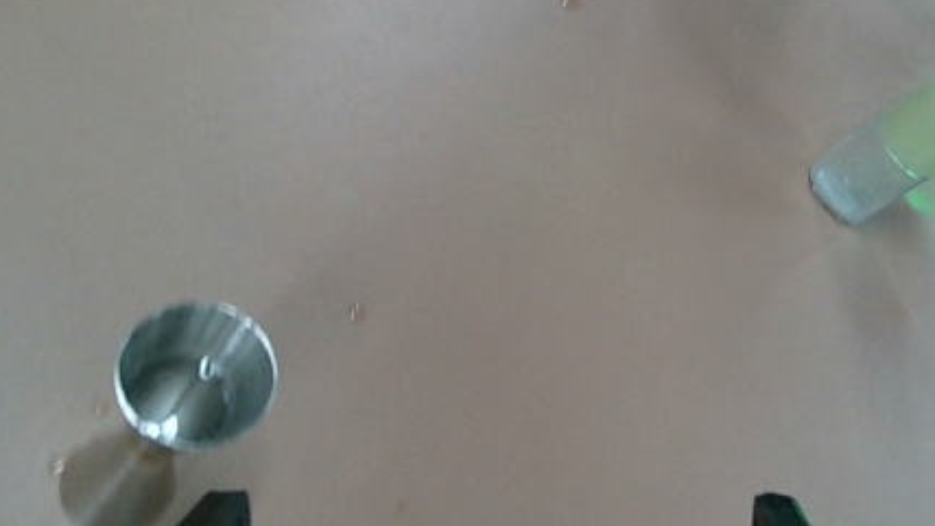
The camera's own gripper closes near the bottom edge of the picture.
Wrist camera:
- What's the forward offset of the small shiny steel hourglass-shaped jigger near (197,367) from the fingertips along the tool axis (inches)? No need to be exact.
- 4 inches
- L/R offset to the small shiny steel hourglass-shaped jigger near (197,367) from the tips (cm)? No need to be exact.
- 11 centimetres to the left
